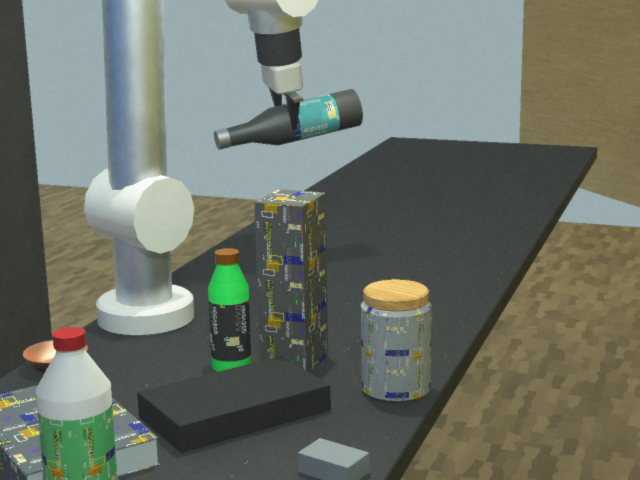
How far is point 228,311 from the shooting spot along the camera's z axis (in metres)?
1.37

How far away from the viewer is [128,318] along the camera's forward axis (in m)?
1.51

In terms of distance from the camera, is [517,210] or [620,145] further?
[620,145]

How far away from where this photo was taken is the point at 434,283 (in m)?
1.72

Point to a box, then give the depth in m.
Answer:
[232,403], 1.222 m

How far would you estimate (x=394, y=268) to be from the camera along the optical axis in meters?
1.80

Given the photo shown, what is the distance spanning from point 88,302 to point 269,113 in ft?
9.87

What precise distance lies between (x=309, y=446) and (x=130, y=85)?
0.57 metres

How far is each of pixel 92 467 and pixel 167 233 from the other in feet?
1.73

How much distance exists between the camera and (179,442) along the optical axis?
3.856 ft

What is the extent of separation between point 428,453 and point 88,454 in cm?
226.6

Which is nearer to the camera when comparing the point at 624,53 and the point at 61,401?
the point at 61,401

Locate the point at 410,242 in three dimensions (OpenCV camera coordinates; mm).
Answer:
(159, 4, 1945)

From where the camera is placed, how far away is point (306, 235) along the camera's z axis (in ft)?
4.38

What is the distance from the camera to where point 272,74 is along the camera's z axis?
165.0 centimetres

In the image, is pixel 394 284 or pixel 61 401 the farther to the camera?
pixel 394 284

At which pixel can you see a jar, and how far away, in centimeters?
(396,341), 126.4 centimeters

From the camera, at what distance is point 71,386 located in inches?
39.73

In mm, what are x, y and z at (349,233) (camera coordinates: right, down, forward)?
(54, -12, 2009)
